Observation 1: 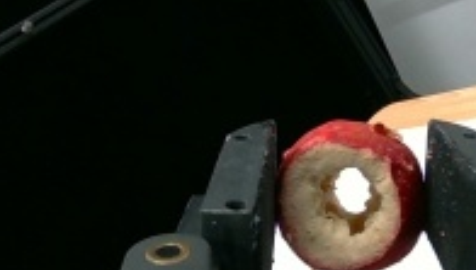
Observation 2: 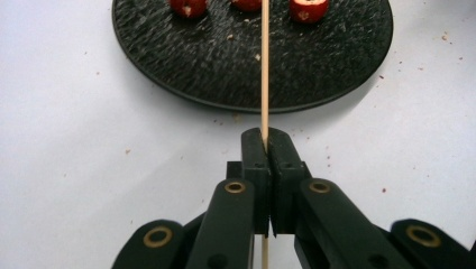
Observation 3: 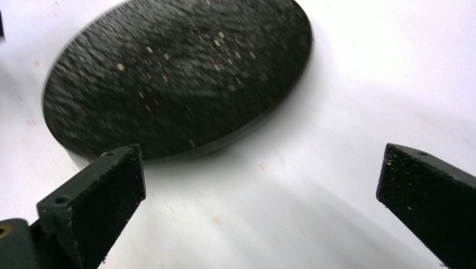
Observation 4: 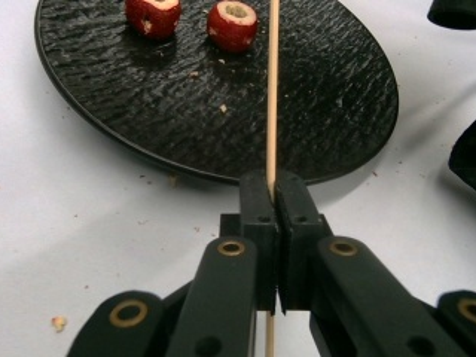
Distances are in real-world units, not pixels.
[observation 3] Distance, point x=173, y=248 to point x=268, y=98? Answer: Between point x=173, y=248 and point x=268, y=98, the distance is 0.1 m.
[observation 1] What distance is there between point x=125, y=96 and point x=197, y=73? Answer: The estimated distance from point x=197, y=73 to point x=125, y=96 is 0.2 m.
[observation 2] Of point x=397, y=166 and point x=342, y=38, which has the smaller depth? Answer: Comparing point x=397, y=166 and point x=342, y=38, the smaller distance from the camera belongs to point x=397, y=166.
